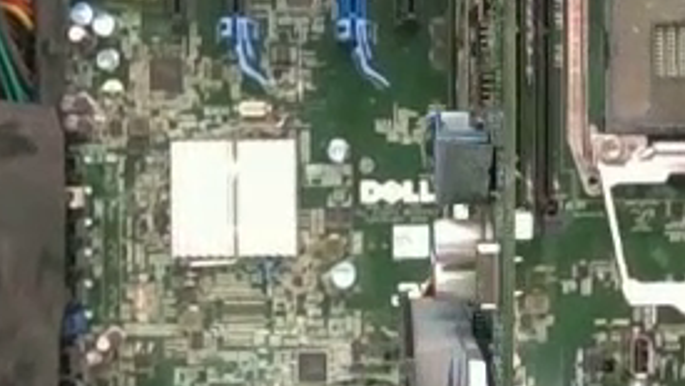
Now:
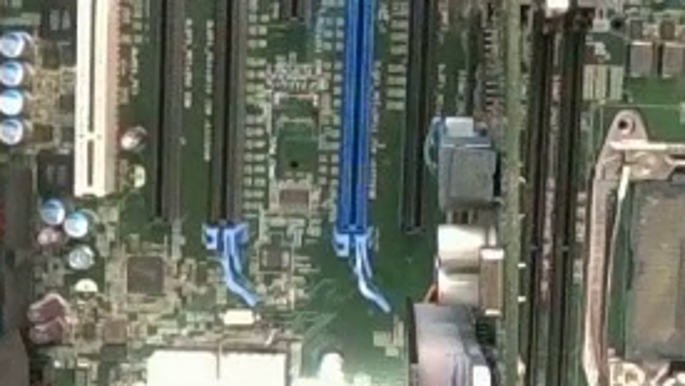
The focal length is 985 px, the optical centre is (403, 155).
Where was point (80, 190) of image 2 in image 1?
out of view
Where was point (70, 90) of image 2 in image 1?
out of view
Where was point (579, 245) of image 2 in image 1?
[558, 31]
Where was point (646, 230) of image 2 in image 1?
[618, 15]
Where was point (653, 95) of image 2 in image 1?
out of view
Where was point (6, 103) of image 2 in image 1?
out of view
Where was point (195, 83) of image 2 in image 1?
out of view
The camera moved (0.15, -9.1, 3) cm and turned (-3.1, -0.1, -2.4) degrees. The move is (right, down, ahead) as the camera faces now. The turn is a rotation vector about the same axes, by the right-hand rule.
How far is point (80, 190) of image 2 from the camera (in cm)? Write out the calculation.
In image 1: out of view, so can't triangulate
Estimated depth ~ 30.3 cm
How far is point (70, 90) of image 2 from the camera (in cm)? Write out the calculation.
In image 1: out of view, so can't triangulate
Estimated depth ~ 31.4 cm
